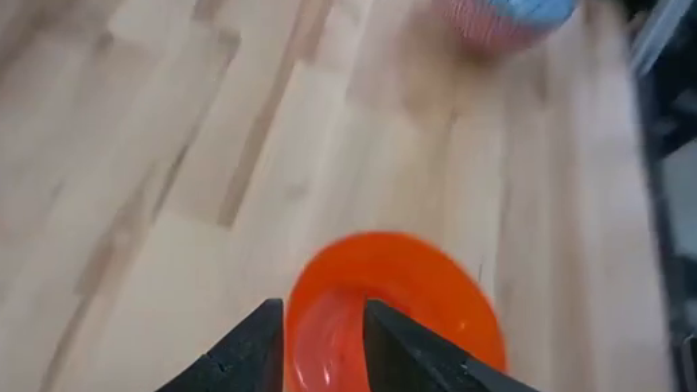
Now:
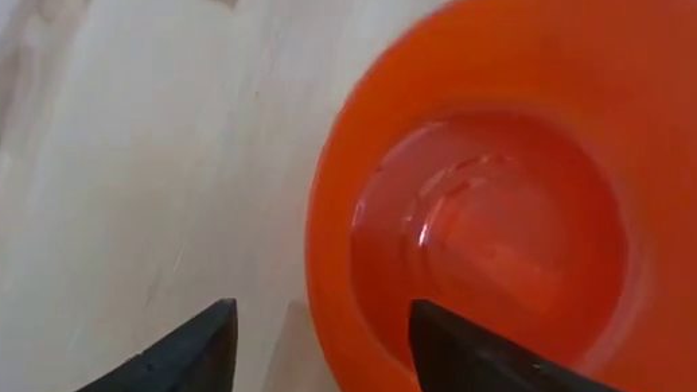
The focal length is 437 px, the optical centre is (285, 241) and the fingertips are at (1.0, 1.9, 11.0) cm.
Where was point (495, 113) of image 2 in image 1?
[360, 285]
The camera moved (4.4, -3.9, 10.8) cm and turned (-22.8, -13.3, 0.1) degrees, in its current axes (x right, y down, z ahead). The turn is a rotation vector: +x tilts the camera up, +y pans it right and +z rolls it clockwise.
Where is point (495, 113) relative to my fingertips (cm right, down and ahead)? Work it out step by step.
Same point in image 1: (360, 285)
Lens distortion: small, but the shift is too small to rely on once the turn is undone
Depth ~ 11.5 cm
Right of the camera = (x - centre x) * depth / focal length = (495 - 285) * 11.5 / 437 = 5.5 cm
Down from the camera = (y - centre y) * depth / focal length = (113 - 241) * 11.5 / 437 = -3.4 cm
From the fingertips = (right, down, depth) - fingertips = (5.5, -3.4, 11.5) - (1.0, 1.9, 11.0) = (4.5, -5.3, 0.5) cm
Between the fingers? no
